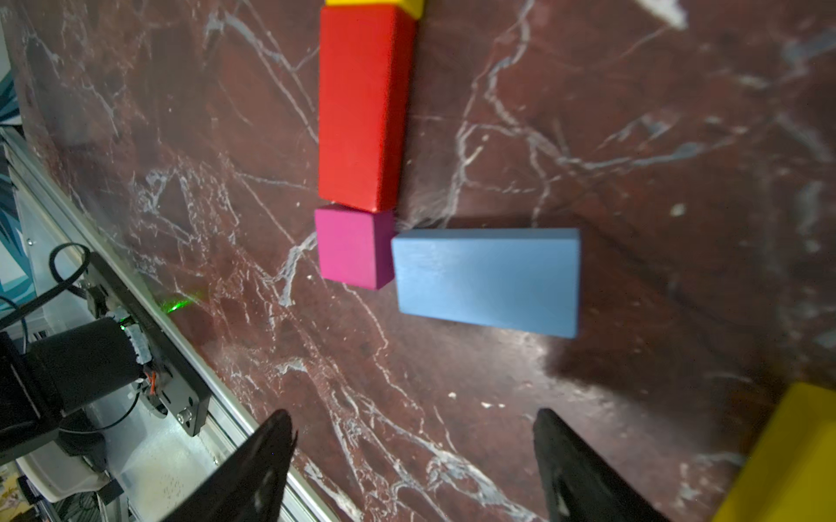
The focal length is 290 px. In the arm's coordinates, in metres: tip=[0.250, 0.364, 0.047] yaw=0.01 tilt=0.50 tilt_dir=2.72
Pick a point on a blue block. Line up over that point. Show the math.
Blue block: pixel (492, 278)
Where the gripper would land: (452, 360)
Error right in the image ≈ 0.017 m
Error up in the image ≈ 0.044 m
Image right, in the arm's axes = (cos(yaw), sin(yaw)) = (cos(0.01), sin(0.01)) = (1.000, 0.010)
Image up, in the arm's axes = (-sin(yaw), cos(yaw)) = (-0.010, 1.000)
Move = error right * image right + error up * image up = 0.017 * (1.000, 0.010) + 0.044 * (-0.010, 1.000) = (0.017, 0.044) m
Target = tip + move = (0.250, 0.364) + (0.017, 0.044) = (0.267, 0.408) m
Length of the move = sqrt(0.017^2 + 0.044^2) = 0.047 m
Lined up before the move (within 0.02 m)? 0.047 >= 0.02, so no
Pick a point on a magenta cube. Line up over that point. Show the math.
Magenta cube: pixel (355, 234)
Where the gripper would land: (452, 360)
Error right in the image ≈ -0.036 m
Error up in the image ≈ 0.051 m
Image right, in the arm's axes = (cos(yaw), sin(yaw)) = (cos(0.01), sin(0.01)) = (1.000, 0.010)
Image up, in the arm's axes = (-sin(yaw), cos(yaw)) = (-0.010, 1.000)
Move = error right * image right + error up * image up = -0.036 * (1.000, 0.010) + 0.051 * (-0.010, 1.000) = (-0.037, 0.051) m
Target = tip + move = (0.250, 0.364) + (-0.037, 0.051) = (0.213, 0.415) m
Length of the move = sqrt((-0.037)^2 + 0.051^2) = 0.063 m
Lined up before the move (within 0.02 m)? 0.063 >= 0.02, so no
